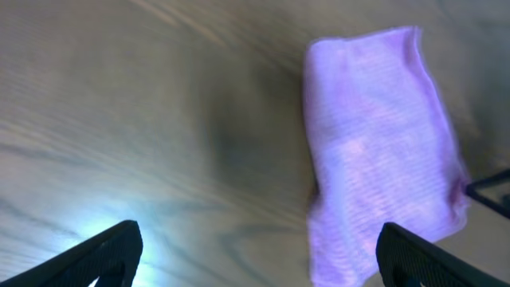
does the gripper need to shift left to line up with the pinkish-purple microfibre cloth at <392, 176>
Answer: no
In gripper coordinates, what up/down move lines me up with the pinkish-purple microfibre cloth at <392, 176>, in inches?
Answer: down: 4.9 inches
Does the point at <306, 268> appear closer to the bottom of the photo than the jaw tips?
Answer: yes
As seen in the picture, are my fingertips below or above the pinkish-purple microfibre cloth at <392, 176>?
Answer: below
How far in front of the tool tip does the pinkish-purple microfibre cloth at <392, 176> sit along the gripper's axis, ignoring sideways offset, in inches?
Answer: 9.1 inches
